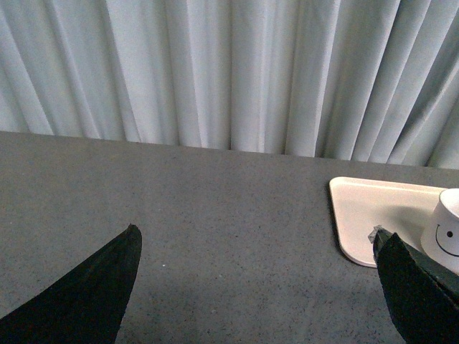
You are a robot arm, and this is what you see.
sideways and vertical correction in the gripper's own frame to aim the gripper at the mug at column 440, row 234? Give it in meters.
Right: 0.278 meters, down: 0.191 meters.
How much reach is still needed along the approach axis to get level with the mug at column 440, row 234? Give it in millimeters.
215 millimeters.
